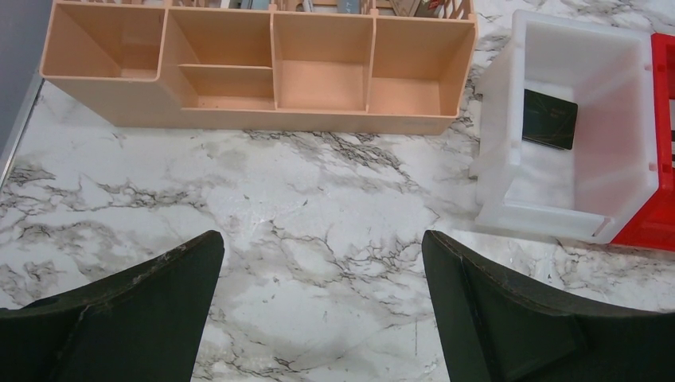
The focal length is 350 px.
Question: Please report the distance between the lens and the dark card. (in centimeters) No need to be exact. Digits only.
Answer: 35

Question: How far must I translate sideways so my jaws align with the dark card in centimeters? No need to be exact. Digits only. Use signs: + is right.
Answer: +22

